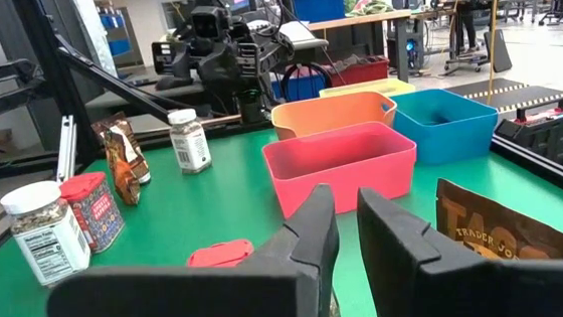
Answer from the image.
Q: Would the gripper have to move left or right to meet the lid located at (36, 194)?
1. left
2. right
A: 1
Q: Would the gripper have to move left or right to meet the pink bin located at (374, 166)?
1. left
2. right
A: 2
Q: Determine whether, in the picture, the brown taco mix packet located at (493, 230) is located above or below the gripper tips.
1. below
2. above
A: 1
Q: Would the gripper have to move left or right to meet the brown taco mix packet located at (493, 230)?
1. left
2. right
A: 2
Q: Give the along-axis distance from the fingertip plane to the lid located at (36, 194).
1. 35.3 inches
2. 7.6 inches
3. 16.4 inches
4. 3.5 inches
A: 2
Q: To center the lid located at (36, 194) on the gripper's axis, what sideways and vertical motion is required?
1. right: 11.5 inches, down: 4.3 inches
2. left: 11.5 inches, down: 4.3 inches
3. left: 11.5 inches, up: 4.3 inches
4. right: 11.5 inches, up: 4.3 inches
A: 2
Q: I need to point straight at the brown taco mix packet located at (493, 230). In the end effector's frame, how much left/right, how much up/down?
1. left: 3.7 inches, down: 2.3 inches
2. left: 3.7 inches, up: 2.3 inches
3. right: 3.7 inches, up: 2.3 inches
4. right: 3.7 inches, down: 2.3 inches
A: 4
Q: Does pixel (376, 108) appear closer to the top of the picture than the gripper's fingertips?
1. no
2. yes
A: 2
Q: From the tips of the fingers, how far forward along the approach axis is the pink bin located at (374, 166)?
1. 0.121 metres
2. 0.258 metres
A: 2
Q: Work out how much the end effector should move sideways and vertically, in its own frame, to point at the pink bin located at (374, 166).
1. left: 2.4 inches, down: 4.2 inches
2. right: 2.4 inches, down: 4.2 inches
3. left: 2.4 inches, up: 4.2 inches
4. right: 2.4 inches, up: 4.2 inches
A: 2
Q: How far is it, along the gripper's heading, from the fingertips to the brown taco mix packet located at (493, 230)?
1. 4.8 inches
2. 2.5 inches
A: 2
